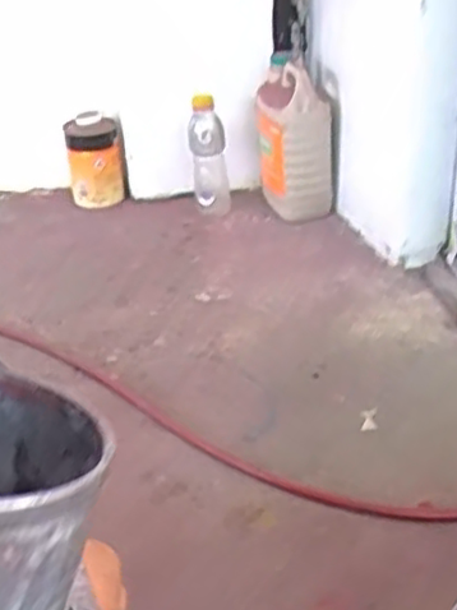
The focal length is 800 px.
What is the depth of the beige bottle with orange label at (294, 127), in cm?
149.6
